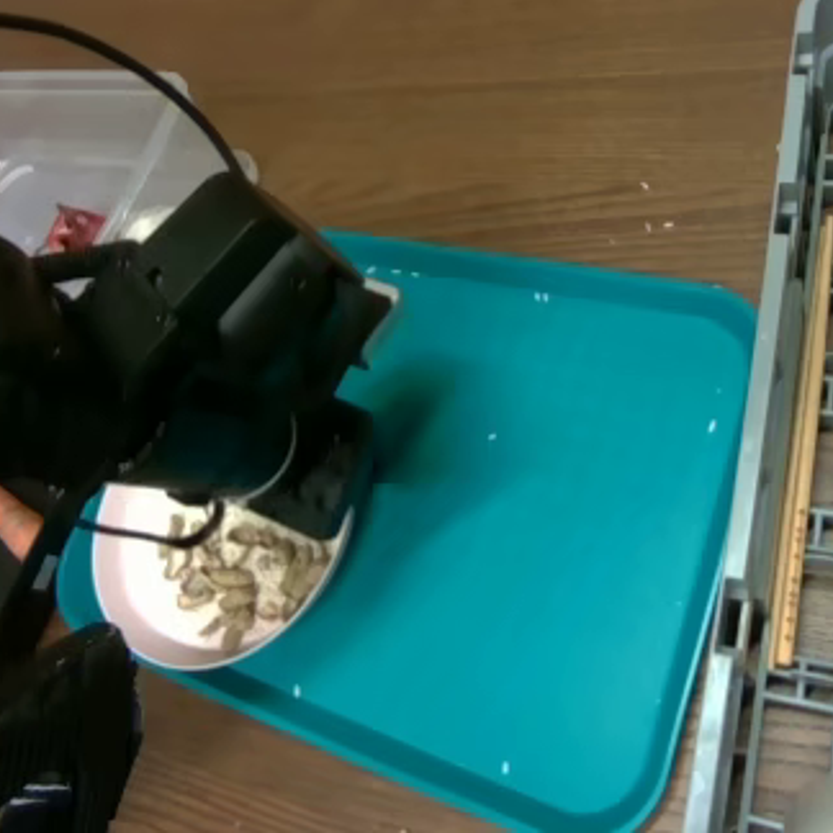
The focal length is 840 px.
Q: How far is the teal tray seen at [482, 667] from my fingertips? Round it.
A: 0.37 metres
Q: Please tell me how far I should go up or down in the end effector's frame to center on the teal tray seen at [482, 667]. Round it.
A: 0.26 metres down
